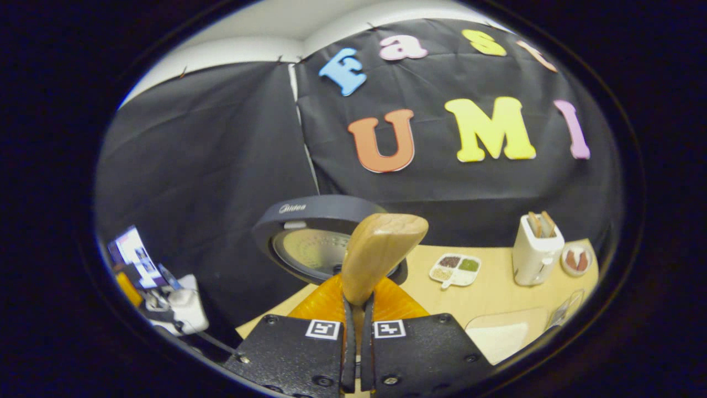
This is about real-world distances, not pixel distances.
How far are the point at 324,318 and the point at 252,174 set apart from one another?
888 mm

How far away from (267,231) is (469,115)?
0.783 m

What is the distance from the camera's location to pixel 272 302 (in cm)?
80.1

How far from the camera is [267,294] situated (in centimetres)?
78.1

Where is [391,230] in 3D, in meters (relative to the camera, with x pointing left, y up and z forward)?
(-0.017, -0.014, 0.079)

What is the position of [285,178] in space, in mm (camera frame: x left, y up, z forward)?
(332, 132, 798)

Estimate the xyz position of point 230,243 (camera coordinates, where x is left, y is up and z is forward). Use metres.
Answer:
(0.612, -0.230, 0.695)

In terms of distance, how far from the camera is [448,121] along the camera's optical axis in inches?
22.57

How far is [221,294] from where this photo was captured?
2.021 feet

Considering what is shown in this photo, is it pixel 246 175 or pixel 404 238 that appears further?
pixel 246 175

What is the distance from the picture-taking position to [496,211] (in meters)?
0.547

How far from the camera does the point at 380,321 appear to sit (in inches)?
2.64

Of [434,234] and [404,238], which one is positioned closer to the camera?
[404,238]

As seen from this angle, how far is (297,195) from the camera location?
818 millimetres

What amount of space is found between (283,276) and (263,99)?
1.091 m

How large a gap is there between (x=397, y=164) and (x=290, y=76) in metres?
0.807

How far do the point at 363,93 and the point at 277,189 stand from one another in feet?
2.190

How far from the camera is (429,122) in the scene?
2.016 ft

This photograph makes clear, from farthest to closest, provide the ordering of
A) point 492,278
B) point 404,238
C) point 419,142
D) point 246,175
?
1. point 246,175
2. point 419,142
3. point 492,278
4. point 404,238

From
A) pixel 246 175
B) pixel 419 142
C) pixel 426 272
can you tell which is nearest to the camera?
pixel 426 272

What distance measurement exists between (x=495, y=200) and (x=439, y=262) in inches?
14.27

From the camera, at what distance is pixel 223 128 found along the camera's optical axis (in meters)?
0.654
